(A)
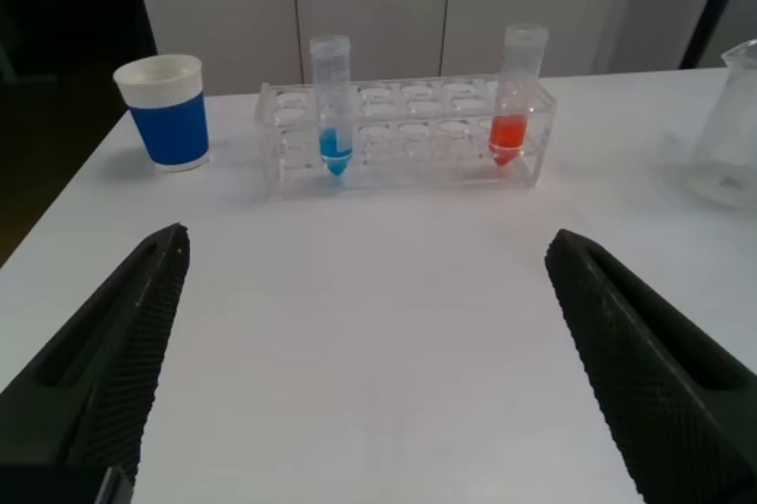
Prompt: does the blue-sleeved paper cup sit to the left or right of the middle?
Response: left

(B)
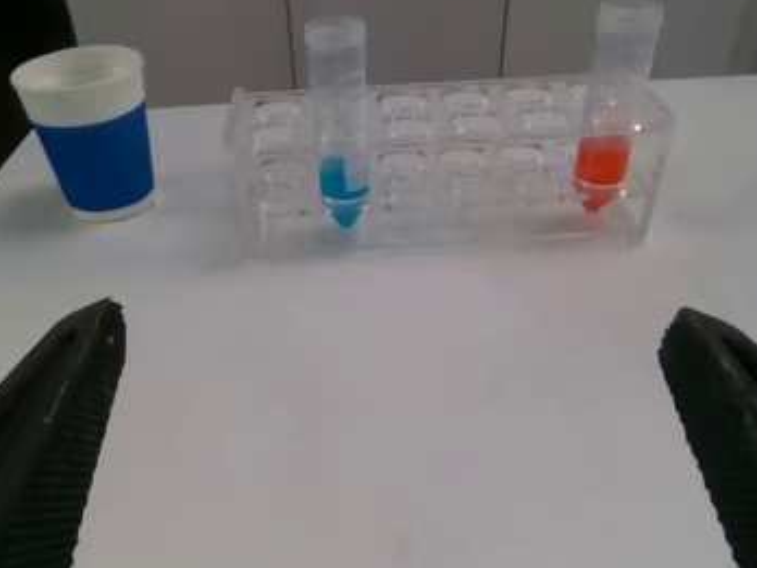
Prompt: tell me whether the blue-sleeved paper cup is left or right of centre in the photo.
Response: left

